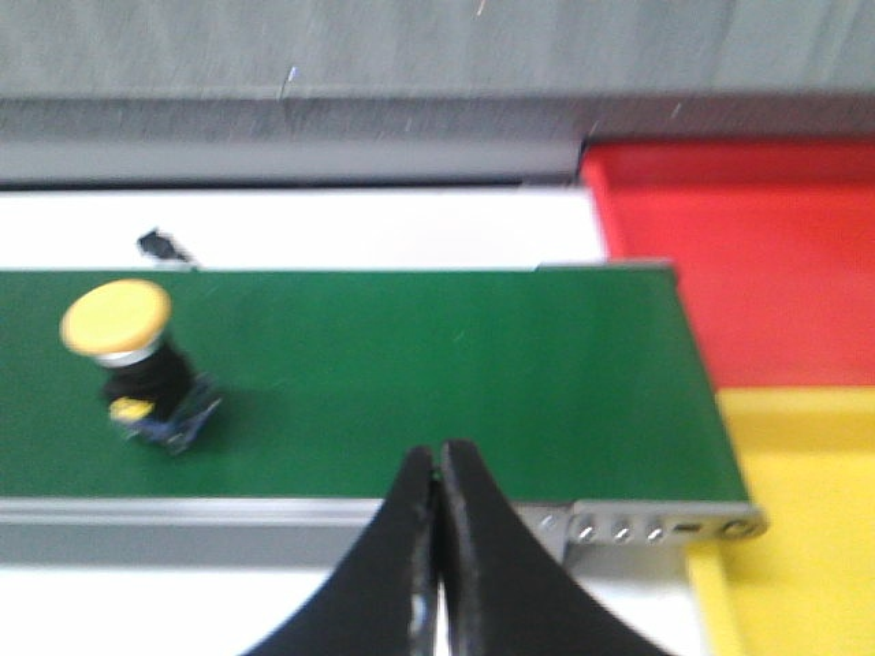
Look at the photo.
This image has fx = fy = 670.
(1) On which side should I place a label so it stays clear of the yellow button near x=119, y=315, right or left?
Solution: right
(2) Would packing the yellow button near x=119, y=315 away shrink the tally of items right of the gripper in the camera's view?
Solution: no
